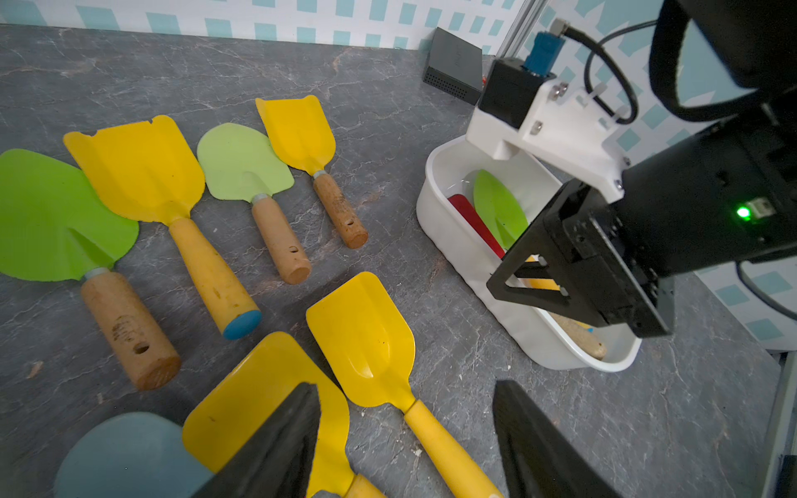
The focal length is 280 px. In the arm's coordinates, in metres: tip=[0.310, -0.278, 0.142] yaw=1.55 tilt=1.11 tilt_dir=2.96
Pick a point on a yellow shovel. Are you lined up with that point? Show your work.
Yellow shovel: pixel (362, 337)
Spot straight below the gripper: (346, 425)
Offset right in the image ≈ 0.005 m
Offset up in the image ≈ 0.056 m
Image right, in the arm's axes = (cos(yaw), sin(yaw)) = (cos(1.55), sin(1.55)) = (0.021, 1.000)
Image up, in the arm's axes = (-sin(yaw), cos(yaw)) = (-1.000, 0.021)
Move = offset right * image right + offset up * image up = 0.005 * (0.021, 1.000) + 0.056 * (-1.000, 0.021) = (-0.056, 0.006) m
Goal = tip + move = (0.310, -0.278) + (-0.056, 0.006) = (0.254, -0.272) m
Length of the move = sqrt((-0.056)^2 + 0.006^2) = 0.056 m
Lined up (within 0.02 m)? 0.056 >= 0.02, so no
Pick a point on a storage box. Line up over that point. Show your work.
Storage box: pixel (453, 258)
Spot straight below the gripper: (346, 425)
Offset right in the image ≈ 0.092 m
Offset up in the image ≈ 0.139 m
Image right, in the arm's axes = (cos(yaw), sin(yaw)) = (cos(1.55), sin(1.55)) = (0.021, 1.000)
Image up, in the arm's axes = (-sin(yaw), cos(yaw)) = (-1.000, 0.021)
Move = offset right * image right + offset up * image up = 0.092 * (0.021, 1.000) + 0.139 * (-1.000, 0.021) = (-0.137, 0.095) m
Goal = tip + move = (0.310, -0.278) + (-0.137, 0.095) = (0.173, -0.183) m
Length of the move = sqrt((-0.137)^2 + 0.095^2) = 0.167 m
Lined up to begin with (within 0.02 m)? 0.167 >= 0.02, so no
